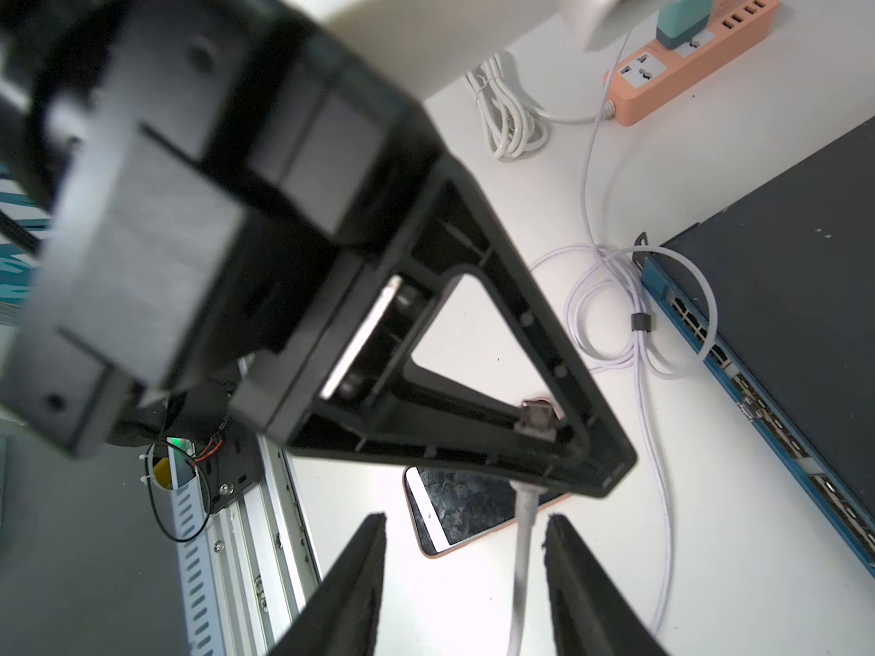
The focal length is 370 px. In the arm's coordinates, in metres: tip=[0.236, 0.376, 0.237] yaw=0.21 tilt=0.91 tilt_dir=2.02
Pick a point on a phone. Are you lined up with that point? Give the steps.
Phone: at (462, 504)
Going straight down, the gripper lands at: (547, 508)
Offset right in the image ≈ -0.068 m
Offset up in the image ≈ 0.002 m
Image right, in the arm's axes = (cos(yaw), sin(yaw)) = (cos(0.21), sin(0.21)) = (0.978, 0.208)
Image up, in the arm's axes = (-sin(yaw), cos(yaw)) = (-0.208, 0.978)
Move = offset right × image right + offset up × image up = -0.068 × (0.978, 0.208) + 0.002 × (-0.208, 0.978) = (-0.067, -0.012) m
New position = tip + move = (0.236, 0.376) + (-0.067, -0.012) = (0.169, 0.364) m
Length of the move = √((-0.067)² + (-0.012)²) = 0.068 m
Lined up (within 0.02 m)? 0.068 ≥ 0.02, so no
